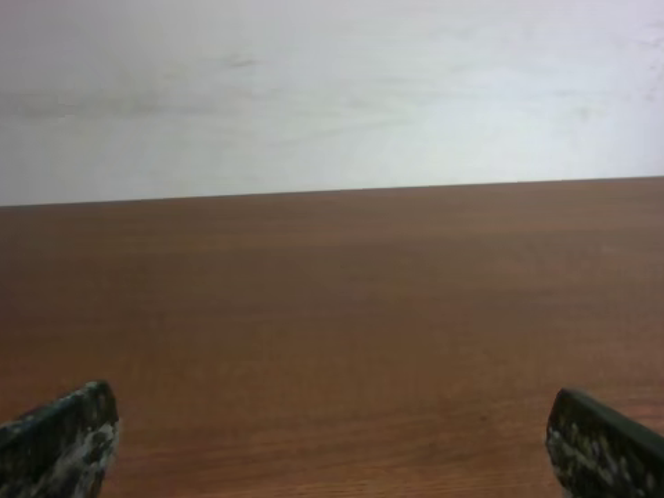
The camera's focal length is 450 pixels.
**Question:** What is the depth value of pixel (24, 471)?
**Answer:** Approximately 67 millimeters.

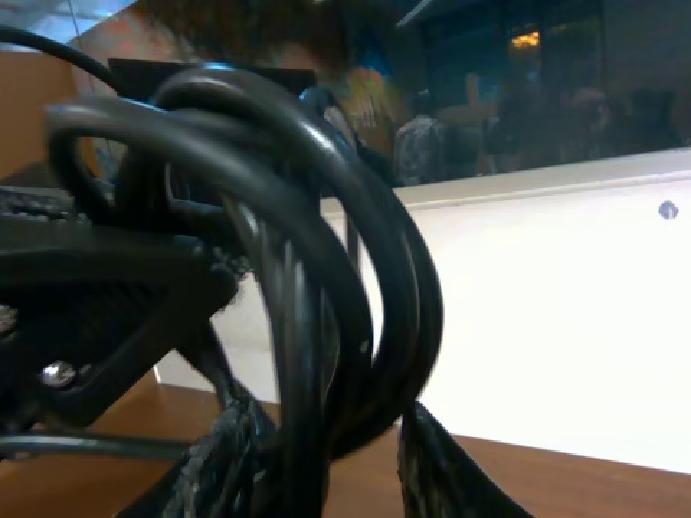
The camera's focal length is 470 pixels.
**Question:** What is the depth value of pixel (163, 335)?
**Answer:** Approximately 111 millimeters.

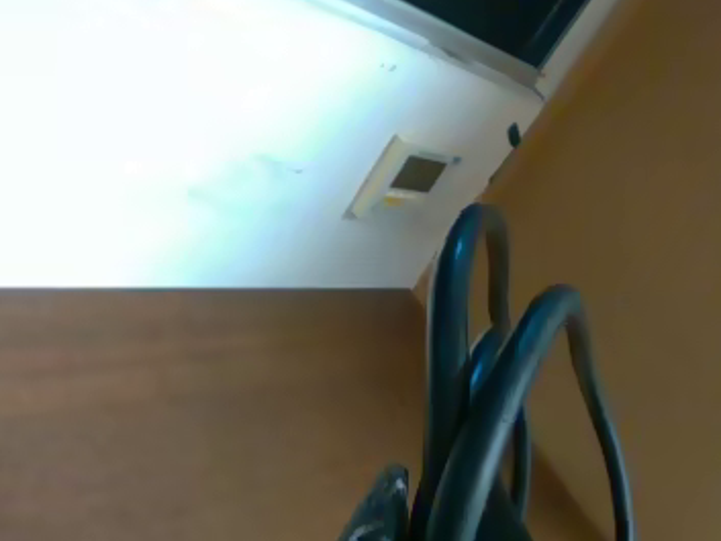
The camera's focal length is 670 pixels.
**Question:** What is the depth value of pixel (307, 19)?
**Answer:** Approximately 639 millimeters.

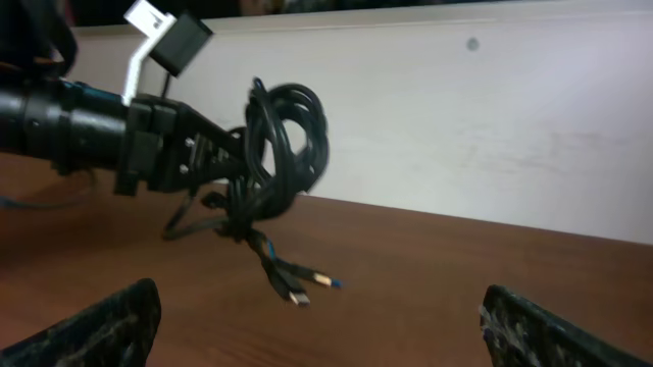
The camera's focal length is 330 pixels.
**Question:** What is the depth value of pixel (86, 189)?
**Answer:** Approximately 885 millimeters.

